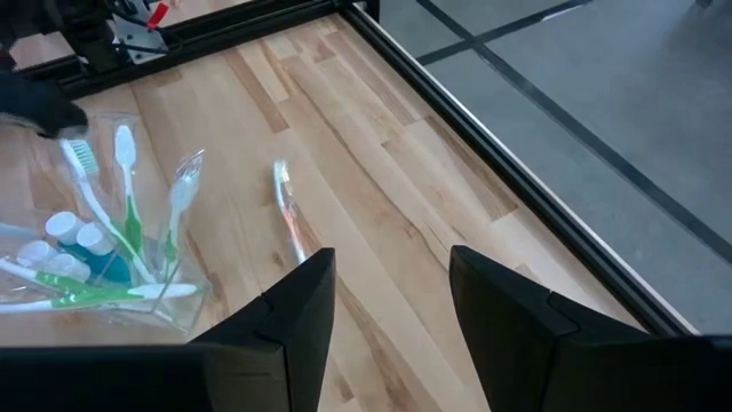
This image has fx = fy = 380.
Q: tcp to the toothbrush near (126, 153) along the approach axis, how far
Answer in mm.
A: ~181 millimeters
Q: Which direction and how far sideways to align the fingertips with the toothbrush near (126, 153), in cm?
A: left by 19.1 centimeters
